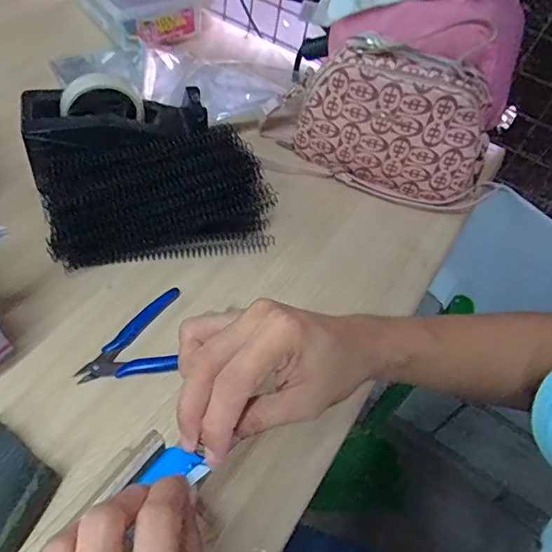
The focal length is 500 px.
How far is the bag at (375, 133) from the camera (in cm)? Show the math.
Endpoints: (259, 125), (479, 194)
True span ≈ 27.5 cm
Apparent span = sqrt((479 - 259)^2 + (194 - 125)^2) = 231 px
Depth = focal length * true span / apparent span = 500 * 27.5 / 231 = 59.5 cm
